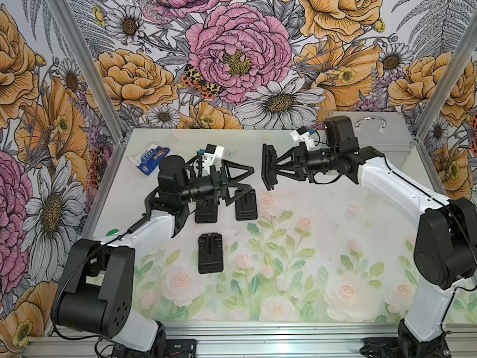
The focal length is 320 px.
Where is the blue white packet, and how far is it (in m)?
(149, 163), 1.123 m
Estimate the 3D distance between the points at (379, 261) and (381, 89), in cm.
59.9
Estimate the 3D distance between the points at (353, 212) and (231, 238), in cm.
39.5
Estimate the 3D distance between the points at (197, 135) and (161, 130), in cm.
14.7
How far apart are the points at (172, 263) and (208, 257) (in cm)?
10.5
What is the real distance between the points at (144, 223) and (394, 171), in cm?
48.7
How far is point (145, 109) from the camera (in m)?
1.194
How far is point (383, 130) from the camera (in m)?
1.038
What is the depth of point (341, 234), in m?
0.960
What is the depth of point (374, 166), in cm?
63.7
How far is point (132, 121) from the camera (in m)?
1.243
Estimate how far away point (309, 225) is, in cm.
99.0
